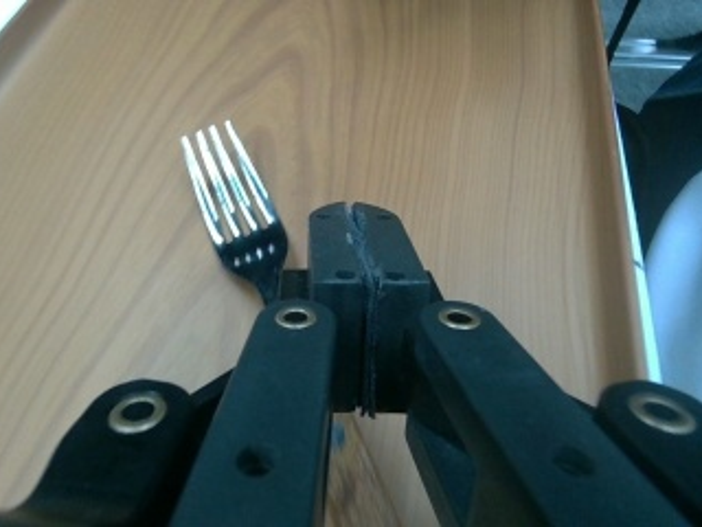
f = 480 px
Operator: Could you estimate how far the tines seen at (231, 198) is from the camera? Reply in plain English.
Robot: The distance from the camera to the tines seen at (231, 198) is 6.6 inches.
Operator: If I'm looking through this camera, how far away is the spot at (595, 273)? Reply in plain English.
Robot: Seen from the camera, the spot at (595, 273) lies at a depth of 5.9 inches.
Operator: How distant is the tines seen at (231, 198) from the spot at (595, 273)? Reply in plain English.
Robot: A straight line from the spot at (595, 273) to the tines seen at (231, 198) would be 4.8 inches long.
